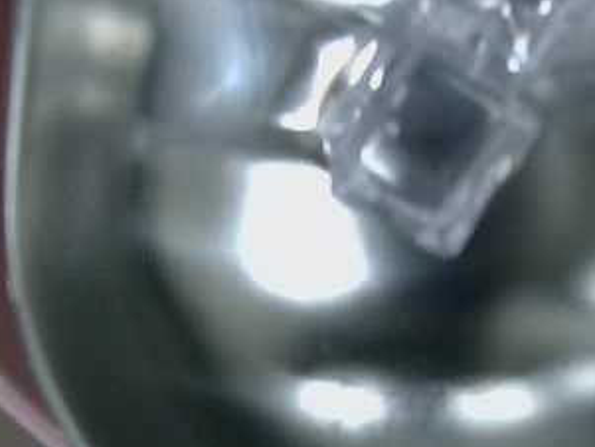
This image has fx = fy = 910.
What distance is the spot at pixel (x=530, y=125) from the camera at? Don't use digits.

five inches

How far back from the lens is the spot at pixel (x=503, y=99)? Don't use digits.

five inches

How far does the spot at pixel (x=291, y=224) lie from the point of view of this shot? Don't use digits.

five inches

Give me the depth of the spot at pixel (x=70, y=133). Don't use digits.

five inches

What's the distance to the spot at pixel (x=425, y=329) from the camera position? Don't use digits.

five inches

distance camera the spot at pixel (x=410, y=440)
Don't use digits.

five inches

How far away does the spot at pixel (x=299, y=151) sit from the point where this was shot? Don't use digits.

five inches

